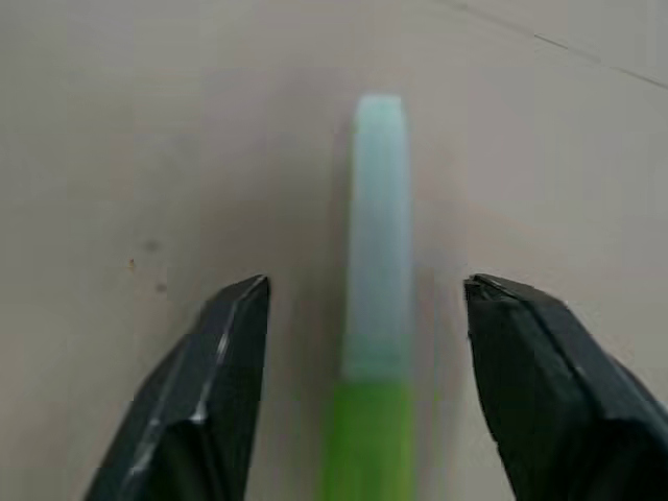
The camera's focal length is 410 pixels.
The vector from the light-green marker at pixel x=374, y=220 to pixel x=177, y=191 has a length of 6.0 centimetres.
Between the light-green marker at pixel x=374, y=220 and pixel x=197, y=135, the one more in the foreground is the light-green marker at pixel x=374, y=220.
Of the two, pixel x=395, y=460 and pixel x=152, y=321, the one nearest the camera is pixel x=395, y=460.
